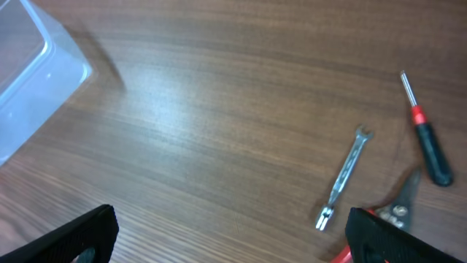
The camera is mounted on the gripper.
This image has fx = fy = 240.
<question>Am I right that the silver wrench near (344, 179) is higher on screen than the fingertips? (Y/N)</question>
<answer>Y</answer>
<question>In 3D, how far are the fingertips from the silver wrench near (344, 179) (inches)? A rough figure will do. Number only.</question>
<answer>10</answer>
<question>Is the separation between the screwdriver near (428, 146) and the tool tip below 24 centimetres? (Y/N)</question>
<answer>N</answer>
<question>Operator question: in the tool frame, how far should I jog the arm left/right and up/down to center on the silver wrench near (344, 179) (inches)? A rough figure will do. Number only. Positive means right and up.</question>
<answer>6, -5</answer>
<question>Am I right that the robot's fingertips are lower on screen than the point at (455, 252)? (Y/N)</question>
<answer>N</answer>
